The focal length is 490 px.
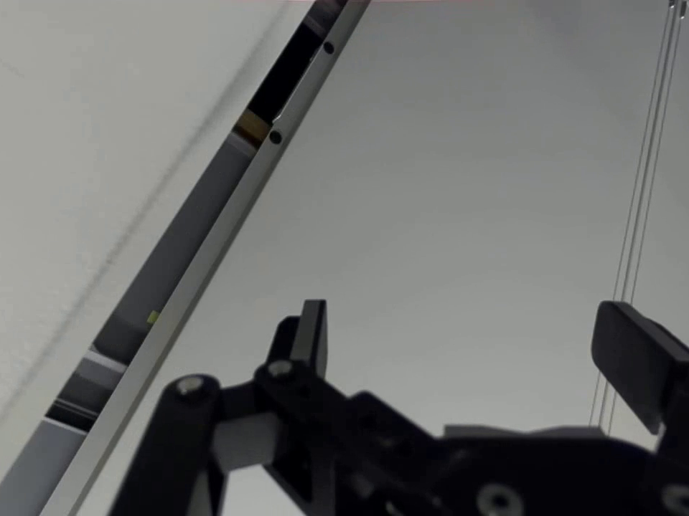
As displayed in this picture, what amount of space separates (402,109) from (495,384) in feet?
1.302

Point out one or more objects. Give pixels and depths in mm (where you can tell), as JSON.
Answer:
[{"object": "grey closed door", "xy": [455, 178], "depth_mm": 685}, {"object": "pale panel", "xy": [38, 178]}]

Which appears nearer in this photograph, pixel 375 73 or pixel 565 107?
pixel 375 73

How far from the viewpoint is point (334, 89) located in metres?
0.599

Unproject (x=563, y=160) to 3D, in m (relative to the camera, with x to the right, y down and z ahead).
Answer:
(0.372, -0.165, 0.822)

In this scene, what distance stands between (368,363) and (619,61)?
2.778ft

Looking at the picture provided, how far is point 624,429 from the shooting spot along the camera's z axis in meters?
0.792

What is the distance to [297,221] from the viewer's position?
1.798ft

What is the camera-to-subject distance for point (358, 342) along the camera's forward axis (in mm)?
580

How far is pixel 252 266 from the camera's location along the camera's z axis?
515 mm

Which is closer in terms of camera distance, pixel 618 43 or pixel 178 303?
pixel 178 303

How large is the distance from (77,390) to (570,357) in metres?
0.670

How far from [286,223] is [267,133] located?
0.366ft

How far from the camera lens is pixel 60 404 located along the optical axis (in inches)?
16.89

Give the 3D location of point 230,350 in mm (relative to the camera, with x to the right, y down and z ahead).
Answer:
(-113, 92, 494)

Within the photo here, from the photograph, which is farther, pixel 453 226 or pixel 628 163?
pixel 628 163

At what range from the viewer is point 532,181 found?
2.523 feet

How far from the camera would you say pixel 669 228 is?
3.245 feet
